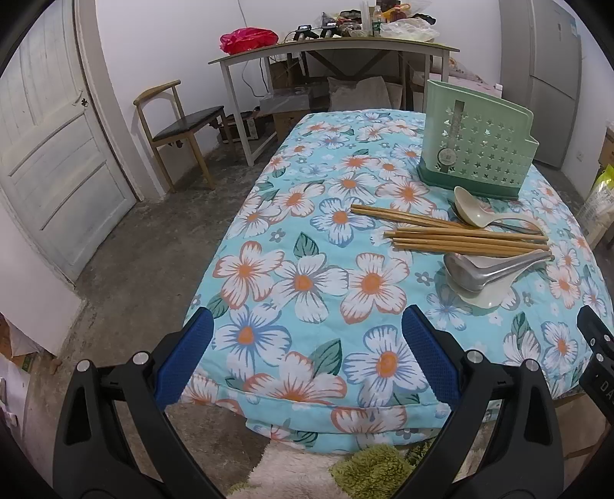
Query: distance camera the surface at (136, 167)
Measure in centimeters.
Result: ~116.6 cm.
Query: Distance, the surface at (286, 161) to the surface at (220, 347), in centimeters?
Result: ~30.3 cm.
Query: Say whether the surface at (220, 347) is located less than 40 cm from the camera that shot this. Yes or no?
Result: Yes.
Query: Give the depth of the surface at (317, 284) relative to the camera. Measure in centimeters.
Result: ~20.3 cm.
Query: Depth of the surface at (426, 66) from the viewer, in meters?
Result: ~1.081 m.
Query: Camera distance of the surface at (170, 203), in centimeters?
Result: ~126.7 cm.
